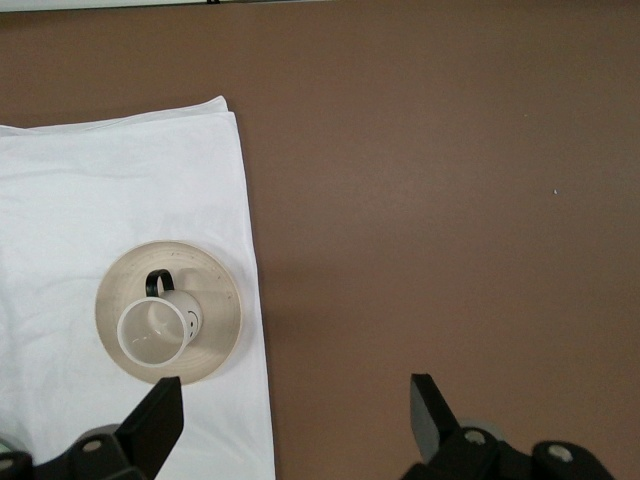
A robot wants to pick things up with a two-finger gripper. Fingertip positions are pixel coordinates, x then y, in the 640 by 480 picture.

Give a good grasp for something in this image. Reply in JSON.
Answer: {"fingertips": [[119, 301], [154, 315]]}

